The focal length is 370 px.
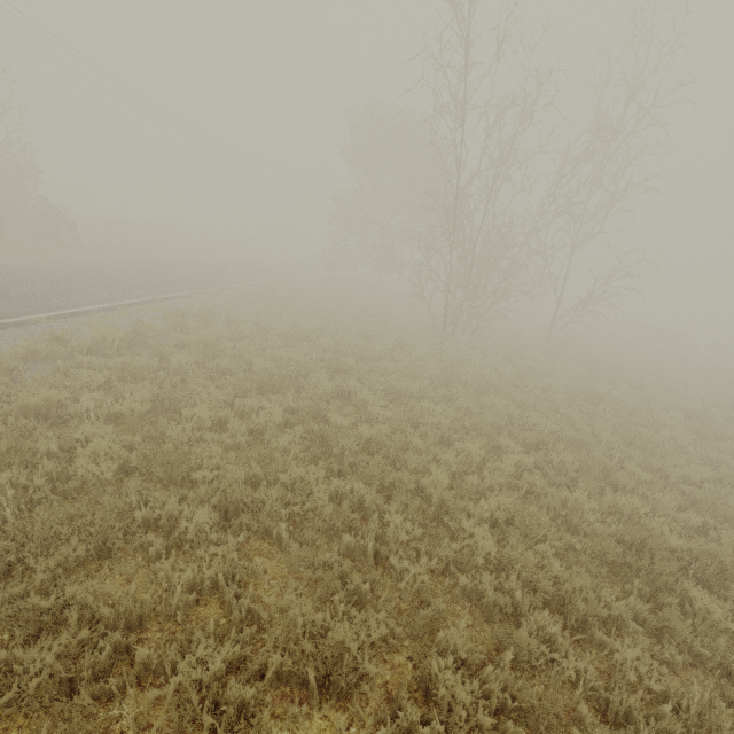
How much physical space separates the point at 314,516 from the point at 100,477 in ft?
9.50

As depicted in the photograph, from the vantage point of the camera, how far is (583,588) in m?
4.29

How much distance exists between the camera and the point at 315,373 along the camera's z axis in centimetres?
961

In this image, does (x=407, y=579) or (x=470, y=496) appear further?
(x=470, y=496)

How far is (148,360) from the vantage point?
8039 millimetres

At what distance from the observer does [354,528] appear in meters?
5.10

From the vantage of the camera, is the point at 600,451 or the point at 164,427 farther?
the point at 600,451

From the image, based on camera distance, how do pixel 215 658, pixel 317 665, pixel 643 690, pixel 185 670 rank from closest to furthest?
pixel 185 670
pixel 215 658
pixel 317 665
pixel 643 690

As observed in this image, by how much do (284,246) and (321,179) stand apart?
1687 cm

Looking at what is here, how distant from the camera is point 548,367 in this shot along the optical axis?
600 inches

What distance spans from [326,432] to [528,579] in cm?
370

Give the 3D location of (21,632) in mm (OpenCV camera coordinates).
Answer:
(-2977, 2286, 3160)

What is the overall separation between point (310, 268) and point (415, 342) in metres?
25.3

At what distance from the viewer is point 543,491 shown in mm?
6684

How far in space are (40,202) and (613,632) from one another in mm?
30178

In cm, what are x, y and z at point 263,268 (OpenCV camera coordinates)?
(-838, -792, 2962)

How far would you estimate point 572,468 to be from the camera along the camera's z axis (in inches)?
290

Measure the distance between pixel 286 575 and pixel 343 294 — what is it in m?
20.6

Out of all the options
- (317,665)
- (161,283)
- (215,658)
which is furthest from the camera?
(161,283)

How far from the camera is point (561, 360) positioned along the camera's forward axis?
15.5 m

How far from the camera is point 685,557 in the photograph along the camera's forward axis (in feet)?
18.2

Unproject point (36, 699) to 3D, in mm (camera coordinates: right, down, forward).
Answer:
(-2500, 2509, 2773)

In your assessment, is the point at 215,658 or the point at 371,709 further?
the point at 371,709
